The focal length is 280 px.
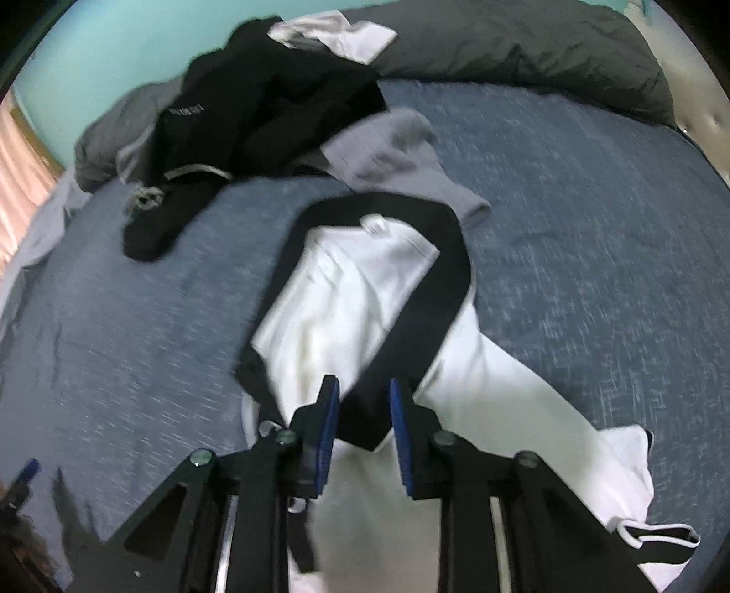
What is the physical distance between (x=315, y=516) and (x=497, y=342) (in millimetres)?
140

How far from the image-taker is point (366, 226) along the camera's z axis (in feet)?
0.614

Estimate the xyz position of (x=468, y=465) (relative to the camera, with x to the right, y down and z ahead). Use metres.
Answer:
(0.029, 0.042, 0.068)

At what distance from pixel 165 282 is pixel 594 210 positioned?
433mm

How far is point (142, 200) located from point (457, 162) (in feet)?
1.296

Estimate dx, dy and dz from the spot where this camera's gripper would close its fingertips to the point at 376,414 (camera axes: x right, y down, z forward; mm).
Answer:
(4, 12, 3)

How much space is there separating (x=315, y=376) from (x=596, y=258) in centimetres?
22.2

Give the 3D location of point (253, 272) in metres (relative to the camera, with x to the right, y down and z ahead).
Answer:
(-0.093, -0.036, 0.220)

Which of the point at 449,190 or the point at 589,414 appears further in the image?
the point at 449,190

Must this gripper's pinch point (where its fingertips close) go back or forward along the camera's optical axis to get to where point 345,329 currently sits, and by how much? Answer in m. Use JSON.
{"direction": "forward", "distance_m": 0.024}

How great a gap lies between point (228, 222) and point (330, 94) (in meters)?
0.179

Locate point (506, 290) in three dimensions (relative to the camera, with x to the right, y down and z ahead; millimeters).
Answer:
(92, -16, 169)

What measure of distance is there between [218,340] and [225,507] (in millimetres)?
151

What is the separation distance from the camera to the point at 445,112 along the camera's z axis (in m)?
0.310

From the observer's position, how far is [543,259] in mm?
174

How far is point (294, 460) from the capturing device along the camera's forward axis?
0.247 ft

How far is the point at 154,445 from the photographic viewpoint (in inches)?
6.18

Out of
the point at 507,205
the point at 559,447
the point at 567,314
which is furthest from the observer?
the point at 507,205

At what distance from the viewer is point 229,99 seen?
23.1cm

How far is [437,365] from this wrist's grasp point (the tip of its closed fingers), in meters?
0.041

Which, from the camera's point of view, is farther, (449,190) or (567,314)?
(449,190)

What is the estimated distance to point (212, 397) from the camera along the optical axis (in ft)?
0.560

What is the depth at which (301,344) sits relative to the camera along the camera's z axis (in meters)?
0.152

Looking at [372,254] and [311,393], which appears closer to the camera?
[311,393]

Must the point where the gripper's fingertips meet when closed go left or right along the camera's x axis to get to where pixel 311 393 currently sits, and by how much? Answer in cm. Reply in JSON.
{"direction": "left", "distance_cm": 2.9}

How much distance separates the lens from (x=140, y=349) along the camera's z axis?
20.5cm

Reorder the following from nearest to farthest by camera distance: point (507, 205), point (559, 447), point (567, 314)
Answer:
point (559, 447) → point (567, 314) → point (507, 205)
